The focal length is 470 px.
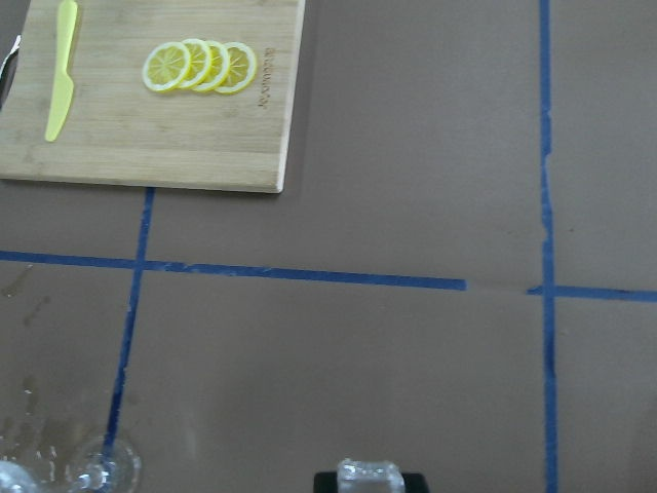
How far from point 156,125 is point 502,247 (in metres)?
0.369

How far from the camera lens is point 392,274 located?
1.469 feet

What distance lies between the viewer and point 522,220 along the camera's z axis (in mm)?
443

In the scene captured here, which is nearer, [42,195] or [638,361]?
[638,361]

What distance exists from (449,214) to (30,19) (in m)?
0.531

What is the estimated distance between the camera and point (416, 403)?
42.0cm

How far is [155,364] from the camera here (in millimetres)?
458

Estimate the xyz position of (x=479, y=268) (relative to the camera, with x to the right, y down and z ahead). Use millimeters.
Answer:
(139, 22, 438)

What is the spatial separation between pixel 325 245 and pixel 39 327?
0.998 ft

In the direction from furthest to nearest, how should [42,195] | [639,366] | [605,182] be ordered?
[42,195] > [605,182] > [639,366]

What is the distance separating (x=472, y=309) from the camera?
431 mm

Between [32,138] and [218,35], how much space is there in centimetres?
23.1

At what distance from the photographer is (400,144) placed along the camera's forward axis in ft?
1.561

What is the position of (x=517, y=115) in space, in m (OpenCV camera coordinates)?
(0.185, -0.127, 0.466)

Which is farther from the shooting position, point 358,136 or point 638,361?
point 358,136

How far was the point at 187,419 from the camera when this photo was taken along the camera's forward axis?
442 millimetres

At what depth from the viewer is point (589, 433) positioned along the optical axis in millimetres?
397

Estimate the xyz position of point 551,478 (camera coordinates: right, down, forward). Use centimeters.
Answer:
(18.4, 19.4, 39.3)

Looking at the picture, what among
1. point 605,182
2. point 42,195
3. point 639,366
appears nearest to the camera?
point 639,366

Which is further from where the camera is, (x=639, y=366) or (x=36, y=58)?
(x=36, y=58)

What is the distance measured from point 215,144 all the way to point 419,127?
0.681 feet

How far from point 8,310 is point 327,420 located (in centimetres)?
35.0

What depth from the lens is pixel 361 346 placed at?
1.432 ft
